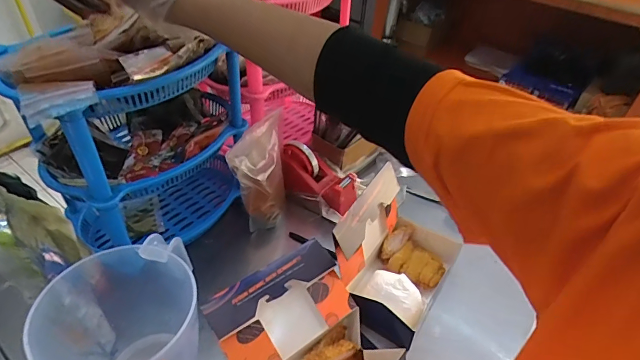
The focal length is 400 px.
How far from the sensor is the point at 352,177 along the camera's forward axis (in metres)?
0.71

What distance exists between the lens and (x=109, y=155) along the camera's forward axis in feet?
1.94

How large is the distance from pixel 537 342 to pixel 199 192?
641 mm

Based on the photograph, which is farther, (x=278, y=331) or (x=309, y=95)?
(x=278, y=331)

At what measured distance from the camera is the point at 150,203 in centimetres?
71.5

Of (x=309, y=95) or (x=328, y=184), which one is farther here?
(x=328, y=184)

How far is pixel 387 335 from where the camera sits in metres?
0.56

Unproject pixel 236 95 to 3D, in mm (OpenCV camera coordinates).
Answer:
(-126, -127, 609)

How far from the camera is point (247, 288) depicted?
1.662 ft

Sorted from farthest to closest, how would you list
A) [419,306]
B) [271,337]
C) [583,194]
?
[419,306], [271,337], [583,194]

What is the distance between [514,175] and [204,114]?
21.50 inches

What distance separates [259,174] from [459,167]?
15.19 inches

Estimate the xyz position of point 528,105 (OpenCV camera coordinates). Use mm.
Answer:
(141, -50, 275)

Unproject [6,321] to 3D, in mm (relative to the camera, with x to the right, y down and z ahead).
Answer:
(-432, 195, 558)

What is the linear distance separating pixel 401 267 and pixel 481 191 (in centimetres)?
37.9

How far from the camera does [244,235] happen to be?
2.393 ft

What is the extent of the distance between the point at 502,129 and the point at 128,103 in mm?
396

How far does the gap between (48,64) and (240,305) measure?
33.1cm

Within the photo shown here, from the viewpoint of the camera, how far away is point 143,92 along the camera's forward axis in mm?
463

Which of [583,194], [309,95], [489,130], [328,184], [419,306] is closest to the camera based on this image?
[583,194]

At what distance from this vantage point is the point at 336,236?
19.93 inches

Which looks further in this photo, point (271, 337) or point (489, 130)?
point (271, 337)

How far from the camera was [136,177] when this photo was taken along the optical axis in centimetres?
54.9
